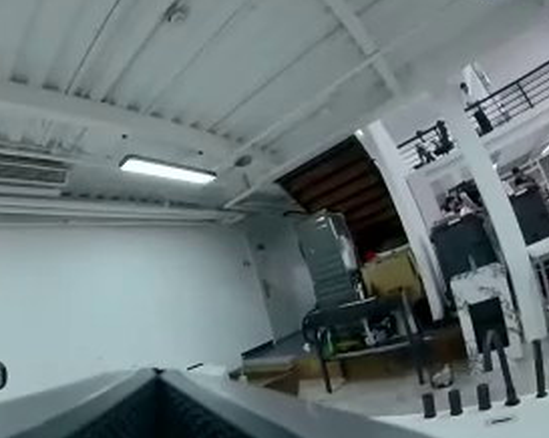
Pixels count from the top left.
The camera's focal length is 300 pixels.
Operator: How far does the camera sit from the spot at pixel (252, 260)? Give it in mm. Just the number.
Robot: 5471
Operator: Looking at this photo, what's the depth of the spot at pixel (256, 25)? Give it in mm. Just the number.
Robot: 2010
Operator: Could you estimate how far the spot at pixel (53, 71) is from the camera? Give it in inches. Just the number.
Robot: 61.1
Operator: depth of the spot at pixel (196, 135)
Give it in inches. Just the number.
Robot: 114.0
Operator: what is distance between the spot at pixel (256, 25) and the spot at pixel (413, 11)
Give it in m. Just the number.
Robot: 1.437
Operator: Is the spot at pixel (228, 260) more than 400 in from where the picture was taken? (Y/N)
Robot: N
